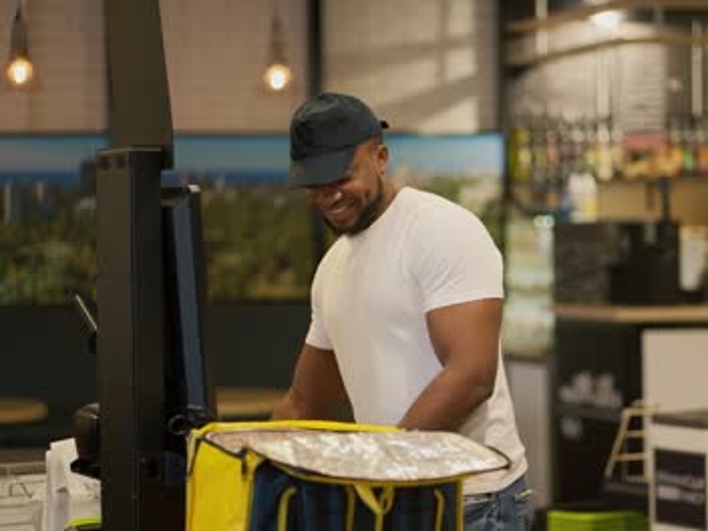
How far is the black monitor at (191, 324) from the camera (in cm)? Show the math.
Endpoints: (184, 185), (193, 427)
True span: about 39.6 cm
Span in pixels = sqrt((193 - 184)^2 + (427 - 185)^2) = 242 px
Focal length: about 1850 px
Distance = focal length * true span / span in pixels = 1850 * 39.6 / 242 = 302.7 cm
